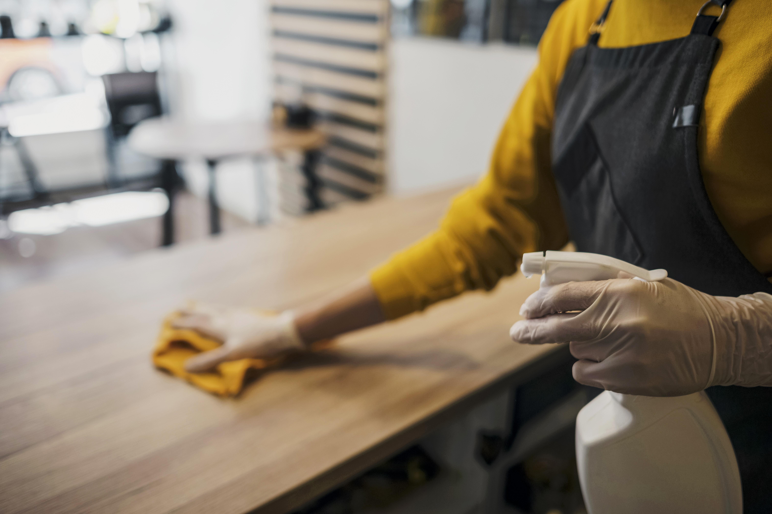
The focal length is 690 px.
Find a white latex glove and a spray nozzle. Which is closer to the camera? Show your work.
White latex glove: pixel (238, 333), depth ≈ 80.2 cm
Spray nozzle: pixel (582, 267), depth ≈ 54.0 cm
Comparison: 54.0 < 80.2
Closer: spray nozzle
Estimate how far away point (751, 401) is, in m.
0.581
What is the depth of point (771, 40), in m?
0.537
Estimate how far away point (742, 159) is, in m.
0.558
